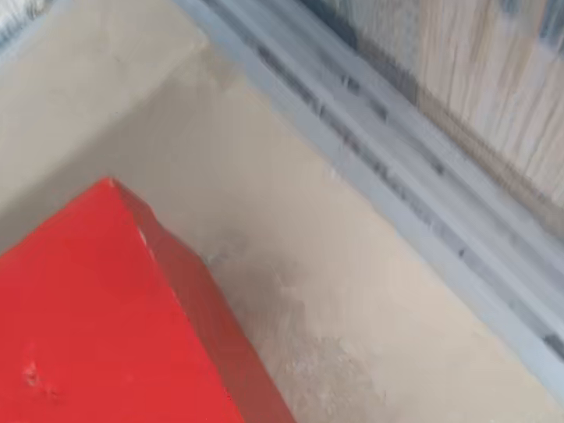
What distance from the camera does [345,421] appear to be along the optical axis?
306mm

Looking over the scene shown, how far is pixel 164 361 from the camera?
0.223m

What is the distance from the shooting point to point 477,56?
302 mm

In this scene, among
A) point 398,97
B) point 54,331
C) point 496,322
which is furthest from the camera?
point 398,97

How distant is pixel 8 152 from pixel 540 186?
1.286ft

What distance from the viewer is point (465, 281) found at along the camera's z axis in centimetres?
33.1

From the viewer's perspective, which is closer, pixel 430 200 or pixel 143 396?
pixel 143 396

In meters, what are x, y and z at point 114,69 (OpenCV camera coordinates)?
(-0.132, -0.102, 0.431)

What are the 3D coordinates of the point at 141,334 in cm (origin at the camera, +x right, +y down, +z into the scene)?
(-6.2, 5.2, 23.0)

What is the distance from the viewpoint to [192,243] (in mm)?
366

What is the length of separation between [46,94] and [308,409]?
0.312 meters

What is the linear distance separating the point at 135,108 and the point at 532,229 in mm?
302

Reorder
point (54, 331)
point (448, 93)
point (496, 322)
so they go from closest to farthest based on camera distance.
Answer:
1. point (54, 331)
2. point (496, 322)
3. point (448, 93)

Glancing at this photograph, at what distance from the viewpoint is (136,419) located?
0.218 m

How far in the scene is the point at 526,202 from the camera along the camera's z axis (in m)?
0.360

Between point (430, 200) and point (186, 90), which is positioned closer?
point (430, 200)

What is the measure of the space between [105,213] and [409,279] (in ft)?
0.602

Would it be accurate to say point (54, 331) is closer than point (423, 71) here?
Yes

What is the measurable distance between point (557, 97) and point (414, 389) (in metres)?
0.166

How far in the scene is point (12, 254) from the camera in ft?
0.849

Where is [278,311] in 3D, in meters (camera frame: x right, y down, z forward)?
(-0.002, 0.062, 0.337)

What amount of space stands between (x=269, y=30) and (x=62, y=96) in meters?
0.173

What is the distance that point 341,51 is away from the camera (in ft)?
1.439
